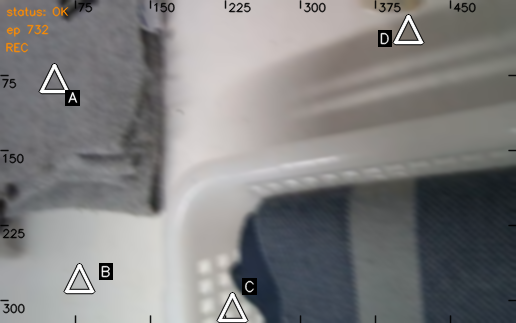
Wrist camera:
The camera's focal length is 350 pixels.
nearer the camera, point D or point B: point D
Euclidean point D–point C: 20.6cm
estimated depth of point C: 22.0cm
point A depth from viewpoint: 36.1cm
